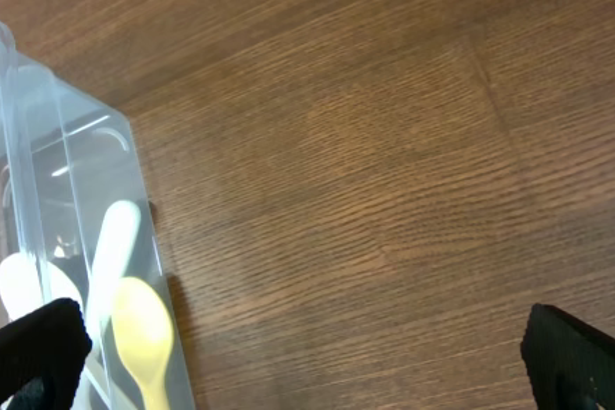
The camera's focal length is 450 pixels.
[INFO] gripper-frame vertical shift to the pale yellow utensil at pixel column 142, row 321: down 10.4 centimeters
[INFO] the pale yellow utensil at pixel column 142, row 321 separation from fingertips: 17.1 centimeters
